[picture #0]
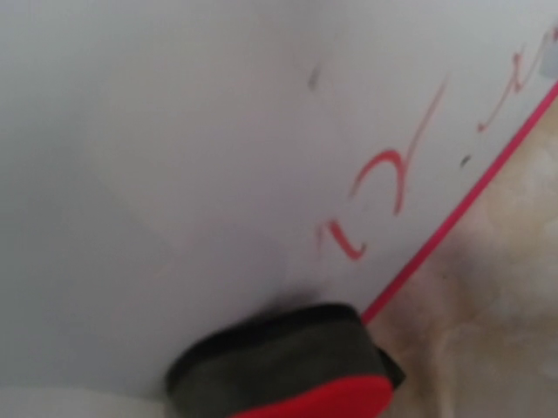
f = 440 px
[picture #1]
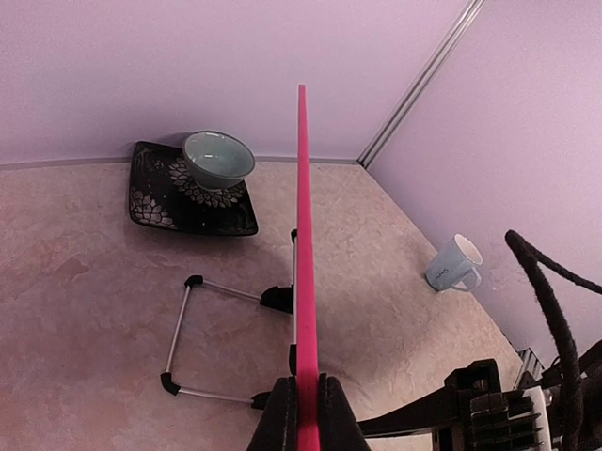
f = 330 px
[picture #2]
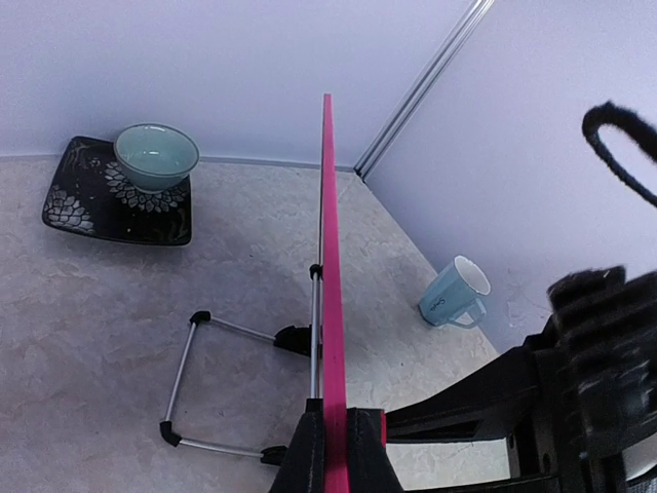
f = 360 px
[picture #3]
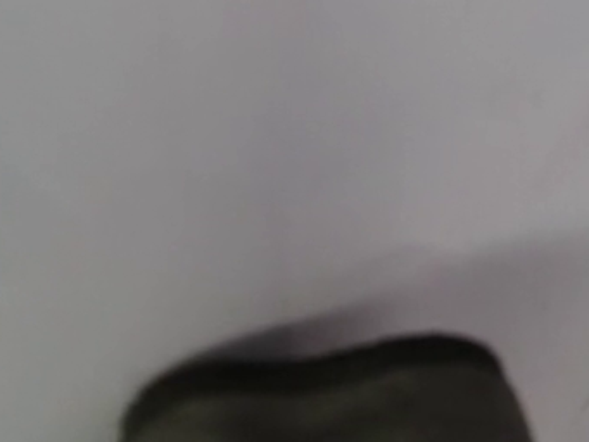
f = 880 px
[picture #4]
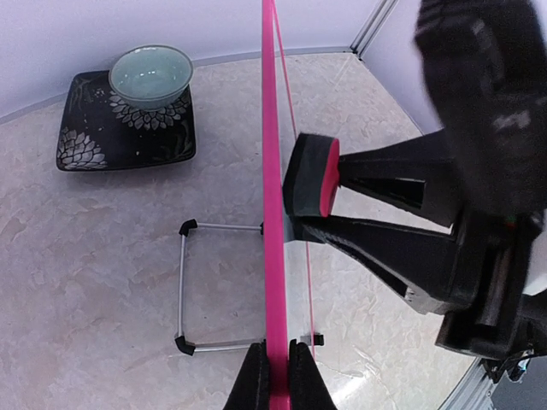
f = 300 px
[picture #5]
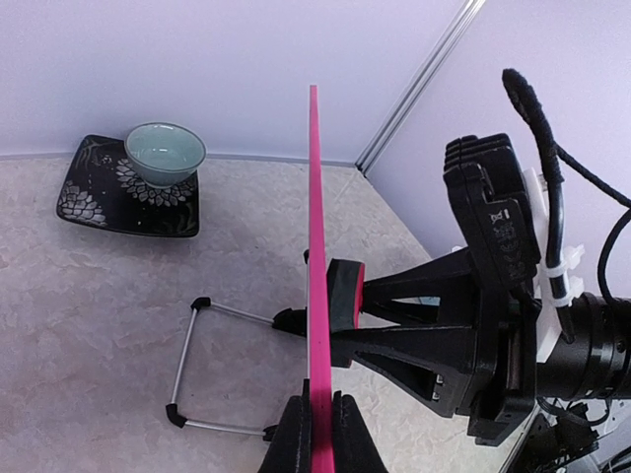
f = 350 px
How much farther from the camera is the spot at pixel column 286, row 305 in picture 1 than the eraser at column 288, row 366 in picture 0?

37.2 cm

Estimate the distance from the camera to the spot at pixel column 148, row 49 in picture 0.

4.6 cm

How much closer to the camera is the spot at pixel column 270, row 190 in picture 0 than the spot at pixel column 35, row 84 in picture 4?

28.1 cm

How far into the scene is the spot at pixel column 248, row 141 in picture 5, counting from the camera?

67.0 cm

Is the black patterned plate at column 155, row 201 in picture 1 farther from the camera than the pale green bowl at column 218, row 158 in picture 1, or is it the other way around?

the pale green bowl

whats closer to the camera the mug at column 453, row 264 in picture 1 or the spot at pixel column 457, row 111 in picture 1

the mug at column 453, row 264 in picture 1

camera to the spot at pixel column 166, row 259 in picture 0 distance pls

6.6 cm

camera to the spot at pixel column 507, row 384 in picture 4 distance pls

38.8 cm

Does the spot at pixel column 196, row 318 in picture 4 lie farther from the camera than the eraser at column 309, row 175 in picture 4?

yes

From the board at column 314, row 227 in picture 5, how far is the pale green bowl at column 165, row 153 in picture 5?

42.1 cm

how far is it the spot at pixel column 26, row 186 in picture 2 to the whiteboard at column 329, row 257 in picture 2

45.9 cm

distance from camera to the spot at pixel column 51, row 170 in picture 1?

39.1 cm

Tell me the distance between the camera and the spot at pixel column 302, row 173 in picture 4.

12.3 cm

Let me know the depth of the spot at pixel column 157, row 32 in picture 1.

38.4 cm

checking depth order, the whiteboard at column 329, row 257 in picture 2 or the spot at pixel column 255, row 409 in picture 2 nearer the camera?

the whiteboard at column 329, row 257 in picture 2

